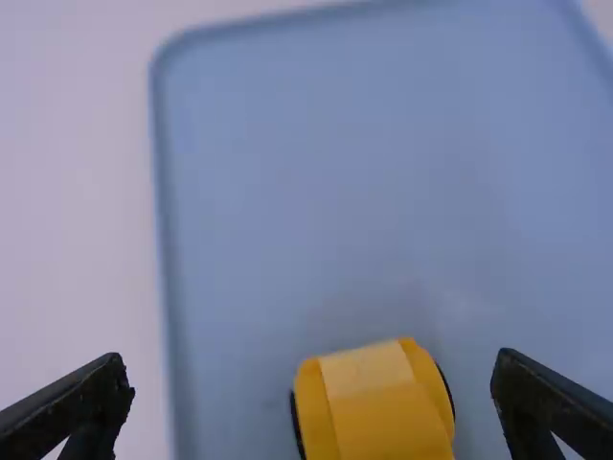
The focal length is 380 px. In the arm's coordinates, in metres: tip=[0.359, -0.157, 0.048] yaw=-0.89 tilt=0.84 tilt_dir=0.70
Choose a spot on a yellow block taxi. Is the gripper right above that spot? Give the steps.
Yellow block taxi: pixel (384, 407)
Going straight down, the gripper lands at: (314, 377)
Offset right in the picture ≈ 0.024 m
Offset up in the picture ≈ -0.010 m
Picture right, in the arm's axes = (cos(yaw), sin(yaw)) = (cos(-0.89), sin(-0.89)) = (0.629, -0.777)
Picture up, in the arm's axes = (-sin(yaw), cos(yaw)) = (0.777, 0.629)
Move = offset right × picture right + offset up × picture up = 0.024 × (0.629, -0.777) + (-0.010) × (0.777, 0.629) = (0.007, -0.025) m
Target = tip + move = (0.359, -0.157) + (0.007, -0.025) = (0.366, -0.182) m
Distance to move = √(0.007² + (-0.025)²) = 0.026 m
Lined up (within 0.02 m)? 0.026 ≥ 0.02, so no
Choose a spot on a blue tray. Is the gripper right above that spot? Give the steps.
Blue tray: pixel (278, 182)
Going straight down, the gripper lands at: (314, 377)
Offset right in the picture ≈ -0.018 m
Offset up in the picture ≈ 0.101 m
Picture right, in the arm's axes = (cos(yaw), sin(yaw)) = (cos(-0.89), sin(-0.89)) = (0.629, -0.777)
Picture up, in the arm's axes = (-sin(yaw), cos(yaw)) = (0.777, 0.629)
Move = offset right × picture right + offset up × picture up = -0.018 × (0.629, -0.777) + 0.101 × (0.777, 0.629) = (0.067, 0.078) m
Target = tip + move = (0.359, -0.157) + (0.067, 0.078) = (0.426, -0.079) m
Distance to move = √(0.067² + 0.078²) = 0.103 m
Lined up (within 0.02 m)? 0.103 ≥ 0.02, so no
